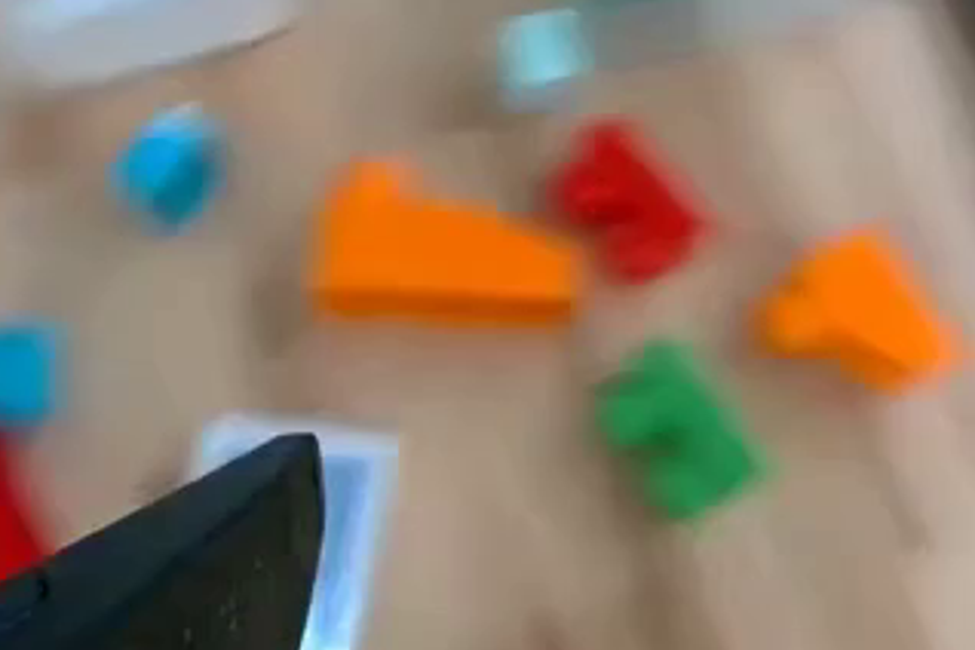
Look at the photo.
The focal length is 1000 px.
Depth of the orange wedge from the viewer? The distance between the lens and the orange wedge is 36.6 cm.
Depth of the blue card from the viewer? The distance between the lens and the blue card is 33.7 cm.
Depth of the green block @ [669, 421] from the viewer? The distance between the lens and the green block @ [669, 421] is 36.3 cm.
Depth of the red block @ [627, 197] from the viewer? The distance between the lens and the red block @ [627, 197] is 39.1 cm.
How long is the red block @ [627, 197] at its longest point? The span of the red block @ [627, 197] along its longest direction is 6.4 cm.
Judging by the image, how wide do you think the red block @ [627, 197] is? The red block @ [627, 197] is roughly 4.4 cm across.
